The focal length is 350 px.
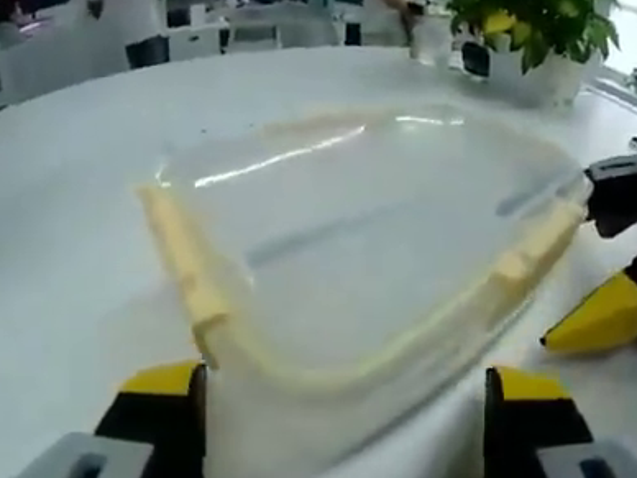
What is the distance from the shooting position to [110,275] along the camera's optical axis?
173 mm

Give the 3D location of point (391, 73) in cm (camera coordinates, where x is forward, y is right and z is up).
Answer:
(63.0, 14.4, 33.2)

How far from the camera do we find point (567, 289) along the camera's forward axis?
168 millimetres

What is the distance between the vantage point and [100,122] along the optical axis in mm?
386

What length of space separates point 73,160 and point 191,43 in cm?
248.5

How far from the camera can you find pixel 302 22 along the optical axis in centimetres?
243.3

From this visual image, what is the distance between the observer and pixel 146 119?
38.4 centimetres

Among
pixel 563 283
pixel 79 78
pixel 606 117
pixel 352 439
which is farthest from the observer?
pixel 79 78

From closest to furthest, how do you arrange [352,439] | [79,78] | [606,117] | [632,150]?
[352,439], [632,150], [606,117], [79,78]

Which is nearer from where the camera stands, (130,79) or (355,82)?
(355,82)

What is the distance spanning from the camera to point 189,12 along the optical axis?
4.020m

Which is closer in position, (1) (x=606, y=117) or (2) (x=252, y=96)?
(2) (x=252, y=96)

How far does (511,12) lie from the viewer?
0.424 metres

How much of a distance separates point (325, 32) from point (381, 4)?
1.474 meters

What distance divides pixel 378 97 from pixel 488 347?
0.412 metres

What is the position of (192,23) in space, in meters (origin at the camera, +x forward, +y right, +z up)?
(4.158, -1.935, 3.093)

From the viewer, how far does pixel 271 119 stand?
37.3 centimetres

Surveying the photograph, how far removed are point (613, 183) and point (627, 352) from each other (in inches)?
4.01

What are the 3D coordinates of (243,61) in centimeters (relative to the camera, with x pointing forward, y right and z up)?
(70.5, -17.8, 39.8)

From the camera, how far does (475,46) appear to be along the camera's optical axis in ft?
2.157

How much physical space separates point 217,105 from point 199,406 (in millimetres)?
402

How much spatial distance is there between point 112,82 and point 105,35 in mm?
1593

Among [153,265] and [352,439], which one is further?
[153,265]
